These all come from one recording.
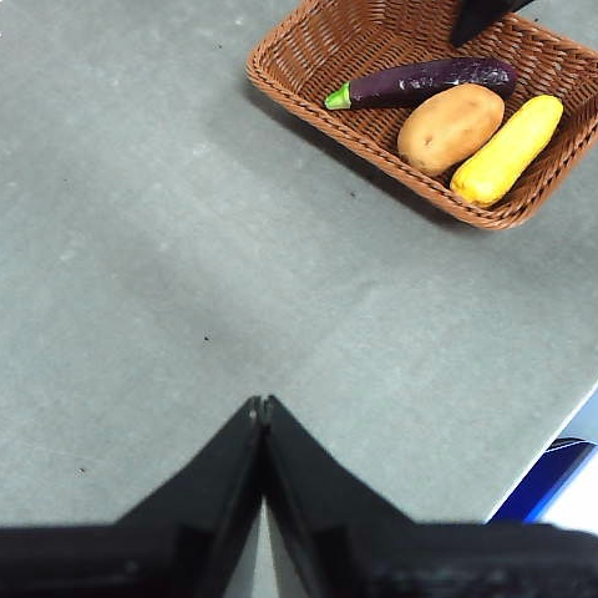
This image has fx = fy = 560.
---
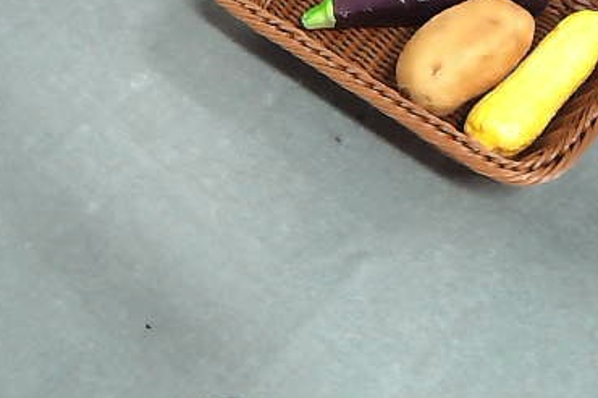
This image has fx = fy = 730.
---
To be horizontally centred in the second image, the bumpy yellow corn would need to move left.
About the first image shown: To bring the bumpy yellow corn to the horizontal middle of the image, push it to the left.
